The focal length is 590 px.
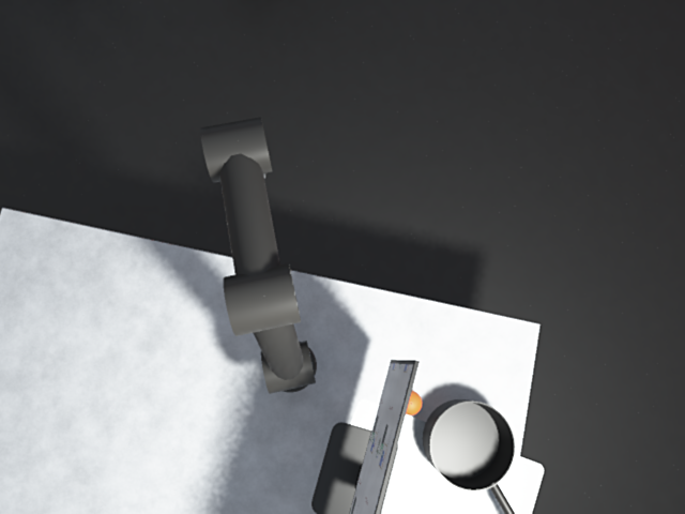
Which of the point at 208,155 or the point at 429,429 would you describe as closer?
the point at 208,155

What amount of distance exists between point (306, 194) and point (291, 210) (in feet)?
0.271

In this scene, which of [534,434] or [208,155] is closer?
[208,155]

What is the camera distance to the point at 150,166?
2210 millimetres

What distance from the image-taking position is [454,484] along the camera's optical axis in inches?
53.21

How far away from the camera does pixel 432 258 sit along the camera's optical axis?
219.8 cm

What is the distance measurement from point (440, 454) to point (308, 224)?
1.027m

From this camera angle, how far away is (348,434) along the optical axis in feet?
4.756

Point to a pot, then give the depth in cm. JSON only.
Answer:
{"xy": [470, 447], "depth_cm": 146.2}

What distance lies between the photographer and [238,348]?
1483mm

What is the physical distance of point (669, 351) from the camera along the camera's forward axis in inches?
85.77

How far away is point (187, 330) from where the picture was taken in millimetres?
1485

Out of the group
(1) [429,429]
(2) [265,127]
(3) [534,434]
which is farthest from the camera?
(2) [265,127]

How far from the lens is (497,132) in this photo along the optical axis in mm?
2293

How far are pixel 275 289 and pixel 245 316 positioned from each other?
0.060 metres

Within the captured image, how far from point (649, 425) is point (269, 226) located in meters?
1.821

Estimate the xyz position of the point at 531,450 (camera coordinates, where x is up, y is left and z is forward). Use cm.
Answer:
(-68.8, -67.3, 209.8)

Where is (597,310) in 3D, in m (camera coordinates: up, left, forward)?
(-0.198, -0.954, 2.193)
